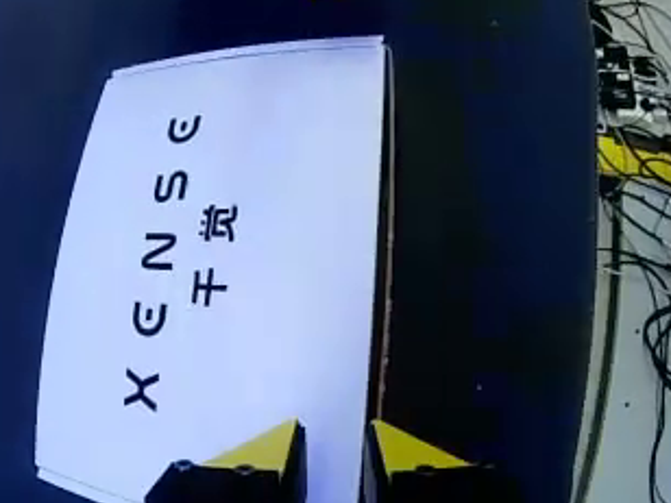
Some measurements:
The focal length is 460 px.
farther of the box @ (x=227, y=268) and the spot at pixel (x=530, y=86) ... the spot at pixel (x=530, y=86)
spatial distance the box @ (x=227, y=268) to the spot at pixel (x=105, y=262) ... 2.3 inches
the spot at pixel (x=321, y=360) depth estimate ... 5.7 inches
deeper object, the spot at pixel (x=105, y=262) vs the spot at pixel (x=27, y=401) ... the spot at pixel (x=27, y=401)
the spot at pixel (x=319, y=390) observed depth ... 5.6 inches
